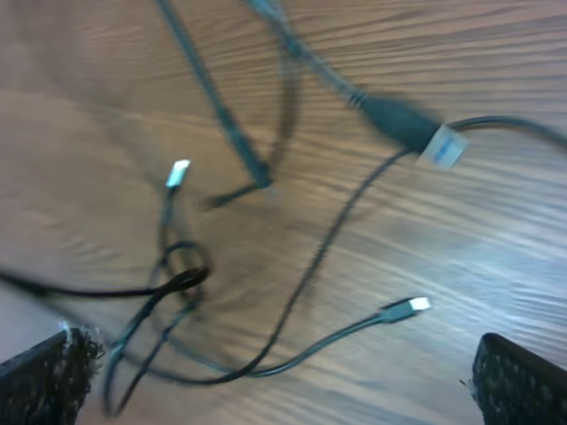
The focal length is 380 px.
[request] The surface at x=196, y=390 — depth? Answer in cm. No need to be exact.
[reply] Maybe 32 centimetres.
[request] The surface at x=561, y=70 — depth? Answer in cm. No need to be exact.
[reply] Maybe 24 centimetres.
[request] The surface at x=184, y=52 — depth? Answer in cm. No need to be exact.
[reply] Maybe 45 centimetres.
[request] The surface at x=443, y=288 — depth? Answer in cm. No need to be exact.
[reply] Maybe 25 centimetres.
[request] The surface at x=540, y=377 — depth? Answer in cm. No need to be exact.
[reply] Maybe 7 centimetres.
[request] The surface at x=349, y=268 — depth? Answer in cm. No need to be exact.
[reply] Maybe 28 centimetres.
